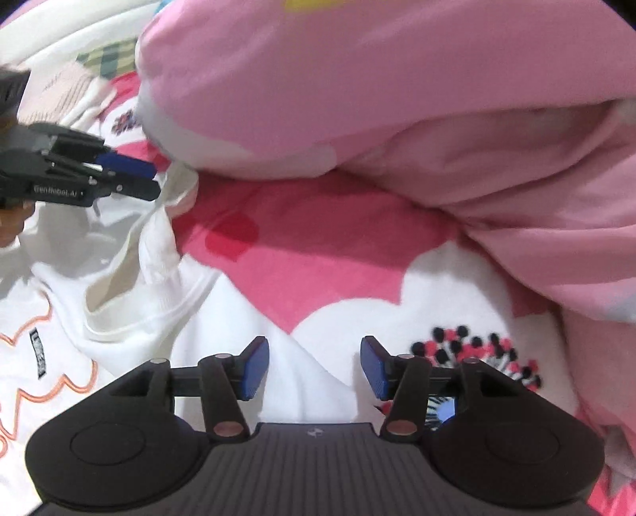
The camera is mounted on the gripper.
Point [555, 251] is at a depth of 14.3 cm.
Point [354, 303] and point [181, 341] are 10.8 cm apart.
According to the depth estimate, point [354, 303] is 18.6 cm from the camera.
